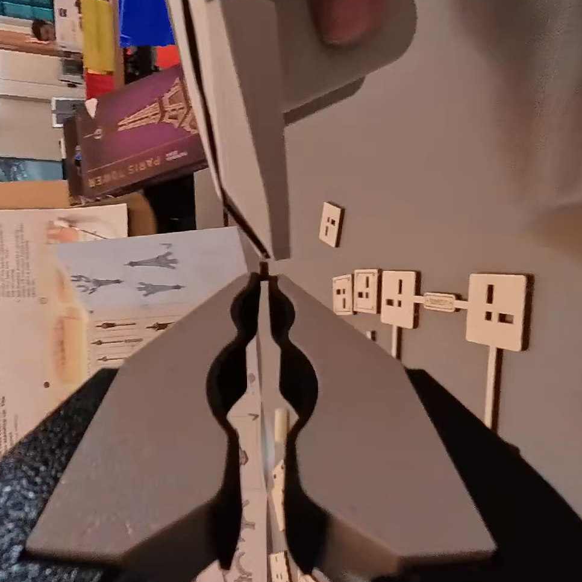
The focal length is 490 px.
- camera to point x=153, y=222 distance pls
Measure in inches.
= 18.8
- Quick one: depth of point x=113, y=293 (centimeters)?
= 43.5
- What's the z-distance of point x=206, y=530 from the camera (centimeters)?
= 6.6
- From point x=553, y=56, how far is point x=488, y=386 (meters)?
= 0.107
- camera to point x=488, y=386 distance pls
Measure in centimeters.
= 17.5
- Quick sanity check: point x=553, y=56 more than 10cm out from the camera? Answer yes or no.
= Yes
